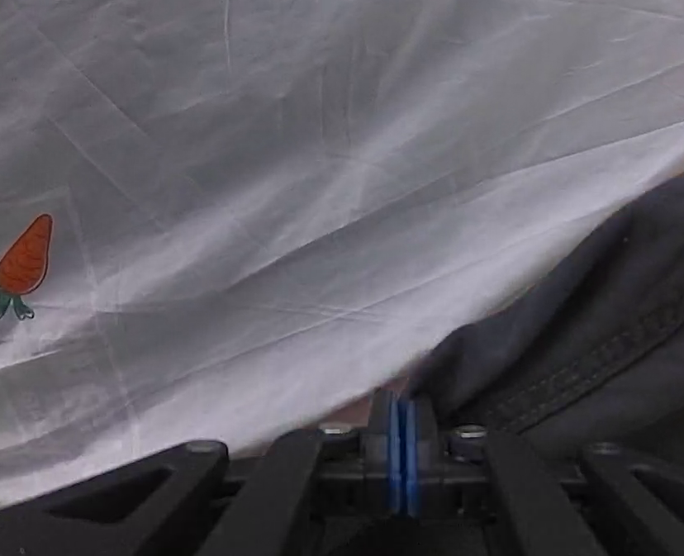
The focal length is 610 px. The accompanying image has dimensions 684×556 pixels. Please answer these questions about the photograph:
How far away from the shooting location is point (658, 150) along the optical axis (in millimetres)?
367

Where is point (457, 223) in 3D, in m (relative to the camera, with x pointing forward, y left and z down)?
(0.368, -0.070, -0.033)

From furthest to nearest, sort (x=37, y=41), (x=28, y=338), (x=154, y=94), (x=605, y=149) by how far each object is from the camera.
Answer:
(x=605, y=149) > (x=28, y=338) > (x=154, y=94) > (x=37, y=41)

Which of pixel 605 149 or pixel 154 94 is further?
pixel 605 149

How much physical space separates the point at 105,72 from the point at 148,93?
25 mm

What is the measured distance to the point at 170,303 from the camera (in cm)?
34.3

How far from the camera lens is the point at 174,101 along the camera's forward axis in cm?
28.9

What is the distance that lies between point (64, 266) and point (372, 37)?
207mm

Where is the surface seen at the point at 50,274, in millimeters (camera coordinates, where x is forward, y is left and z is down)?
(317, 163, 0)

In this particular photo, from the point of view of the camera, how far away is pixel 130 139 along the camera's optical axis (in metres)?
0.29

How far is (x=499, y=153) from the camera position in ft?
1.16

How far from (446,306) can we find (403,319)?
27mm

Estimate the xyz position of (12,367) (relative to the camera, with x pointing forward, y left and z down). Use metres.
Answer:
(0.329, 0.199, 0.055)

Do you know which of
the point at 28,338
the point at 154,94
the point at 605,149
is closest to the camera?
the point at 154,94

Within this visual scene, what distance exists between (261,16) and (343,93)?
6.1cm

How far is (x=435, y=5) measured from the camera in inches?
11.67

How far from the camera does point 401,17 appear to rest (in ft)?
0.97

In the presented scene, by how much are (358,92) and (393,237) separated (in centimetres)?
9.1

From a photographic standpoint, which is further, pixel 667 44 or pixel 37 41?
pixel 667 44

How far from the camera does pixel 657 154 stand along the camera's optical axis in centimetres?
36.8

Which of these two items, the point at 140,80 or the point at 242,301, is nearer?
the point at 140,80

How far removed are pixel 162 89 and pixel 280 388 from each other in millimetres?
189

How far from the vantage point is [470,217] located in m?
0.37
